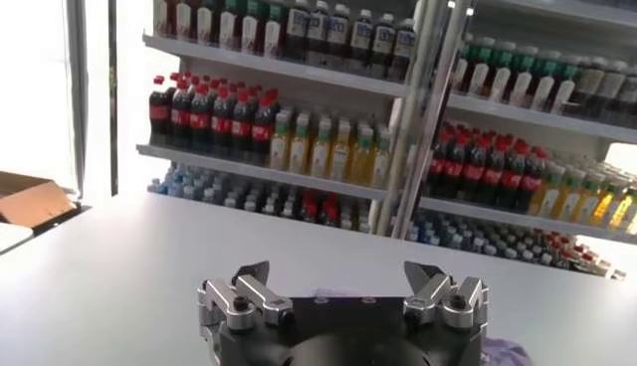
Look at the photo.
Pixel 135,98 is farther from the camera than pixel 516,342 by 125.7 centimeters.
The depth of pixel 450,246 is 122.5 centimeters.
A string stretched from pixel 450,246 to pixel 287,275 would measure 92.9 centimeters.
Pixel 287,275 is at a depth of 47.1 centimeters.
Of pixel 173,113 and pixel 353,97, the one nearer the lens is pixel 173,113.
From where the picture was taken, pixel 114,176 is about 107.7 centimeters away.
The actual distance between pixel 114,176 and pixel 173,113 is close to 28.3 centimeters.
